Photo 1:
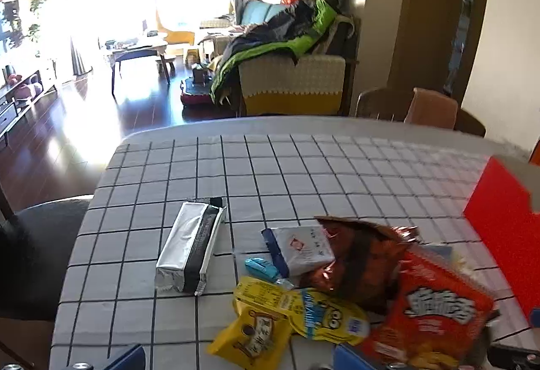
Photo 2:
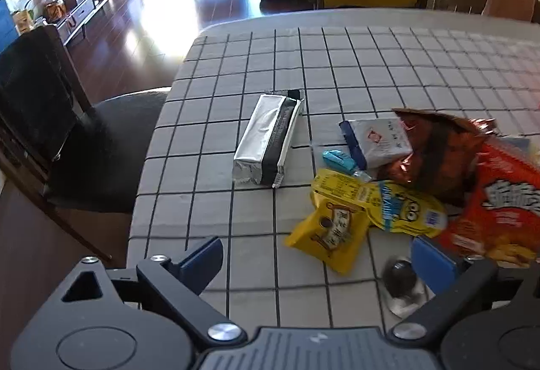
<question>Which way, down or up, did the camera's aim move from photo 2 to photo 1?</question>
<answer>up</answer>
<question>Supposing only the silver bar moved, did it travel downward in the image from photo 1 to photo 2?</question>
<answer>no</answer>
